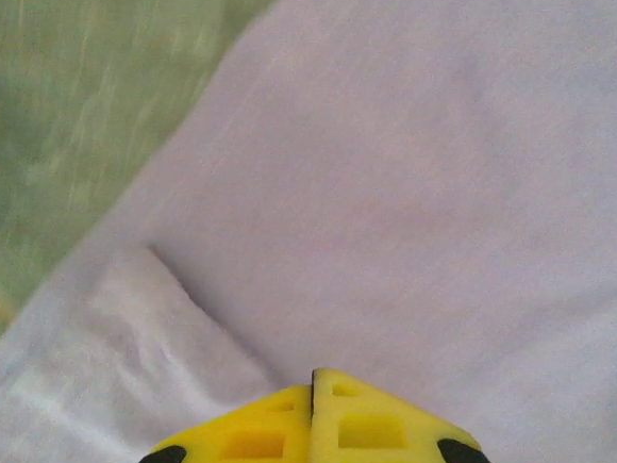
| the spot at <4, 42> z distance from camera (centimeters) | 15.5 |
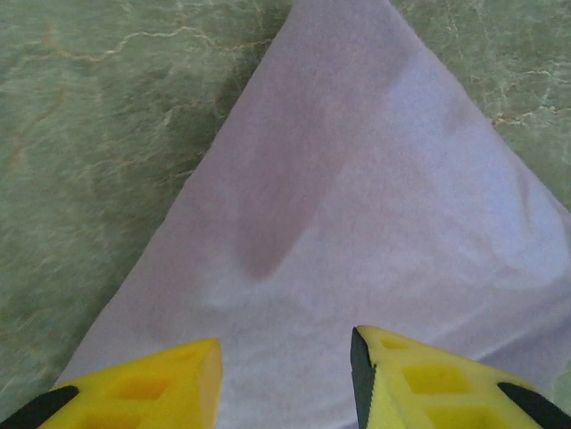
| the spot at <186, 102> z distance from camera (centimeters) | 11.7 |
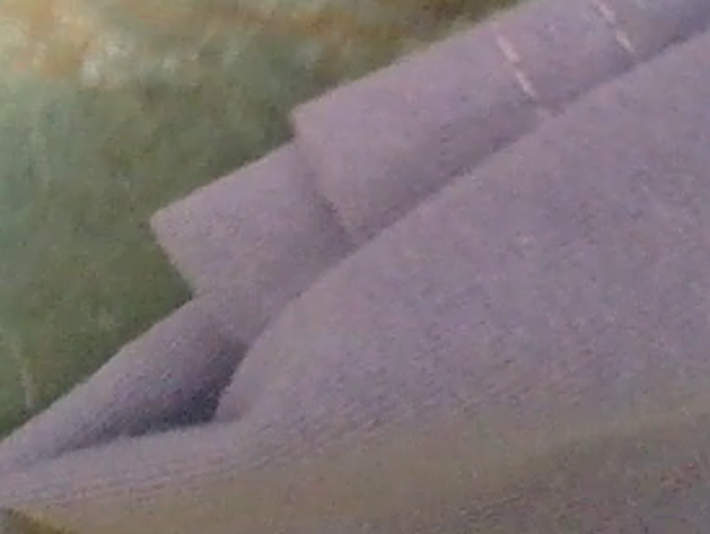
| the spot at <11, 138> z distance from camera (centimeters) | 8.3 |
